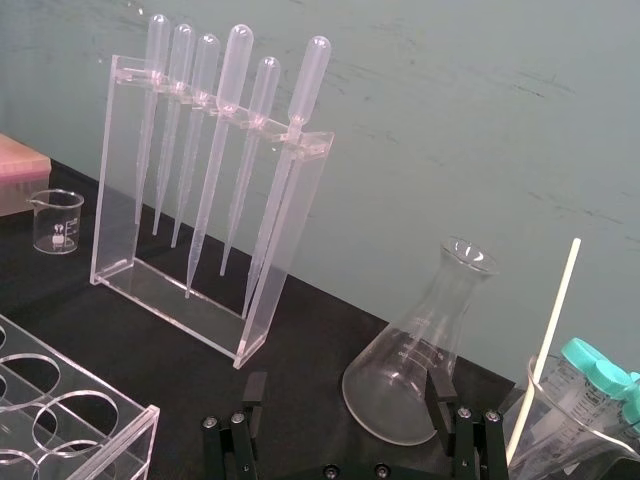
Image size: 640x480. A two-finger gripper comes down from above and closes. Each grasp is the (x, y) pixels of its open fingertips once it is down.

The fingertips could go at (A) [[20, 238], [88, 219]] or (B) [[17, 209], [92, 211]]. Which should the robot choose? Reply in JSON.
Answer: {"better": "A", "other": "slips"}

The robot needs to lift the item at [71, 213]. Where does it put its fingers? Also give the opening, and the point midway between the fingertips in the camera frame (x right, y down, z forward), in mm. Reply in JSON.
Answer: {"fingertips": [[13, 225], [94, 228]], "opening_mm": 62, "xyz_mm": [-247, -17, 360]}

